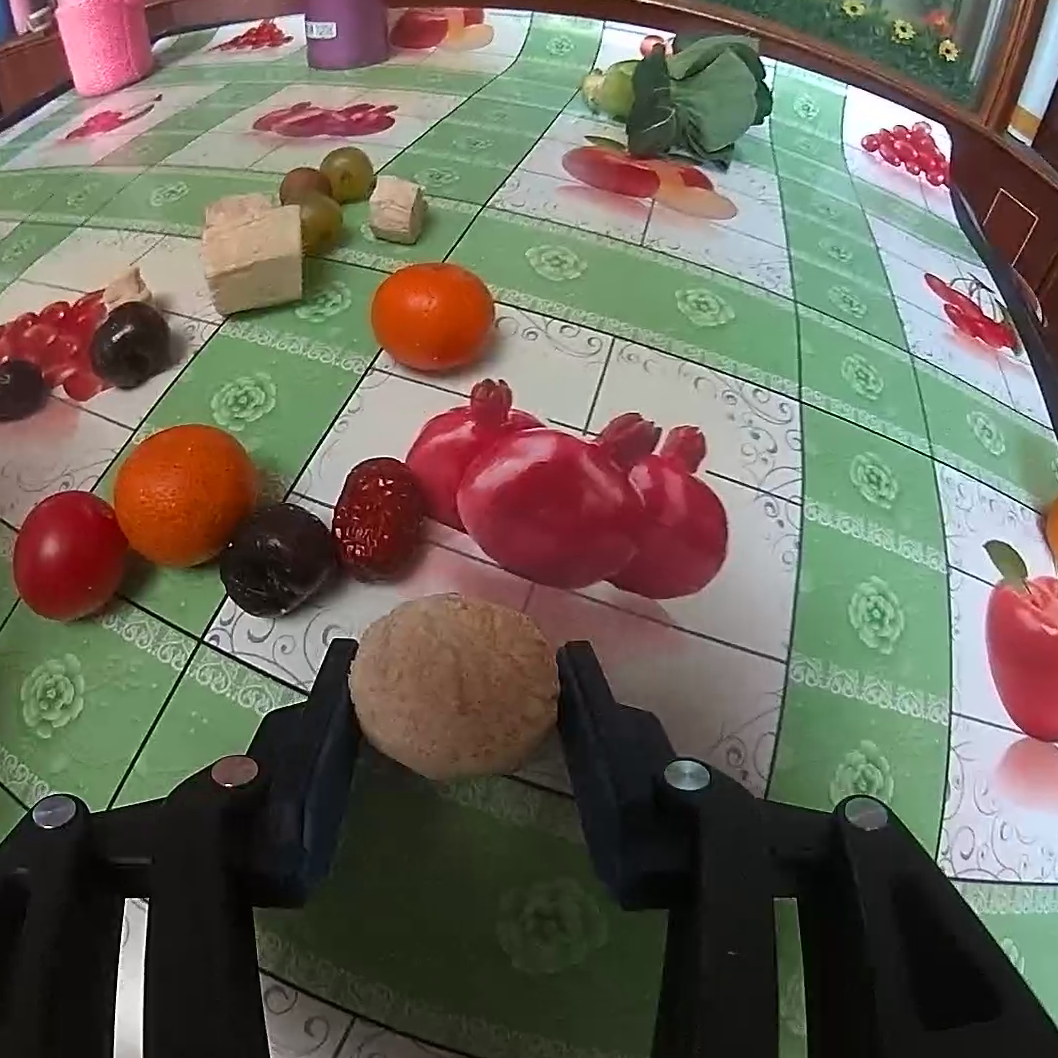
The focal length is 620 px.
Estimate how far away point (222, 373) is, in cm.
18.2
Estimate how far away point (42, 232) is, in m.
0.24
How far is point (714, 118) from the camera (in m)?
0.26
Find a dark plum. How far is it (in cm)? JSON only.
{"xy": [278, 572], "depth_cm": 12.5}
